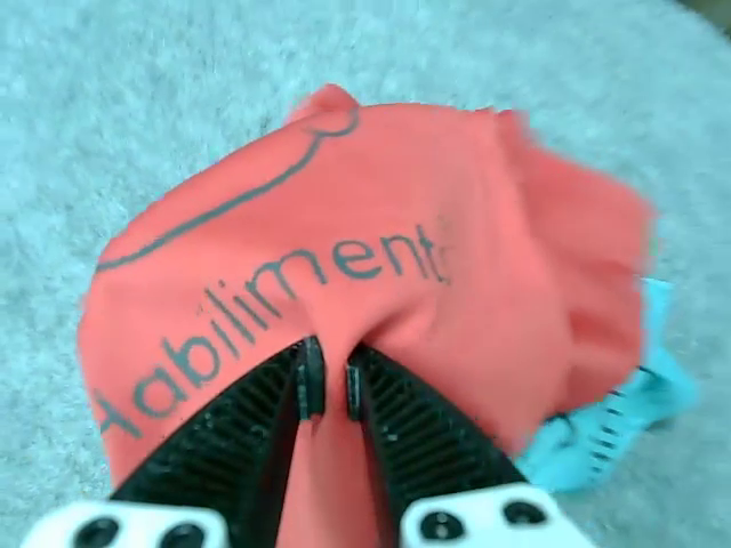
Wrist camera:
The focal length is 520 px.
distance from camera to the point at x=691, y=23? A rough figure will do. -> 29cm
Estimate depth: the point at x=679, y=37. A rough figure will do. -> 29cm
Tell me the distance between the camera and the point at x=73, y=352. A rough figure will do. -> 27cm
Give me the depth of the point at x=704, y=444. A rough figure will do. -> 27cm
